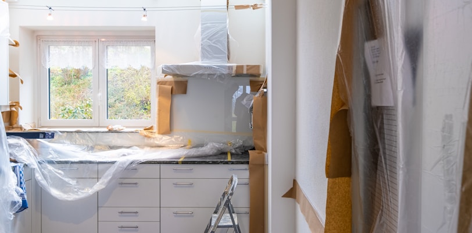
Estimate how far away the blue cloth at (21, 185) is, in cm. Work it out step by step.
Edges: (16, 162), (22, 211)
Physical size ≈ 31.9 cm
Size in the image = sqrt((22 - 16)^2 + (211 - 162)^2) = 49 px
Focal length ≈ 320 px
Depth = focal length * physical size / size in the image = 320 * 31.9 / 49 = 208.3 cm
